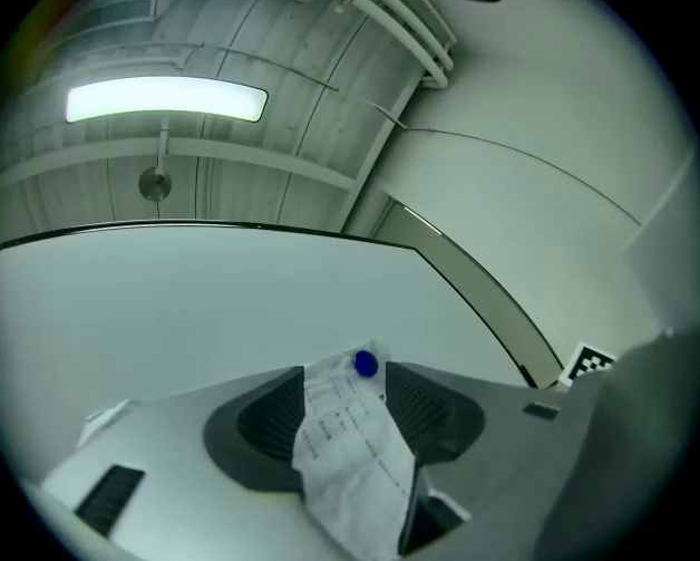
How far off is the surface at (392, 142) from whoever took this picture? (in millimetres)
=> 1217 mm
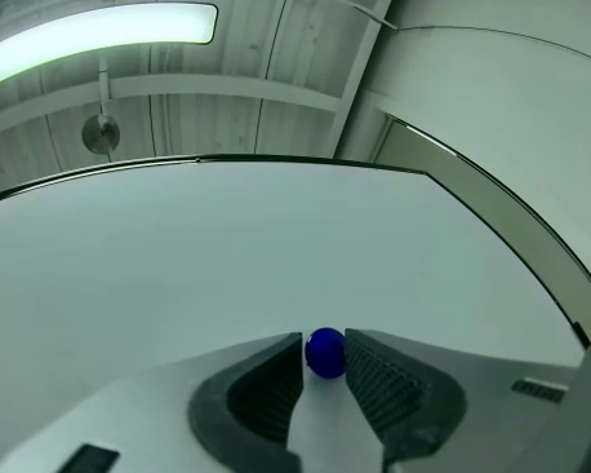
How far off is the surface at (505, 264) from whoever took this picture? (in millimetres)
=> 219 mm
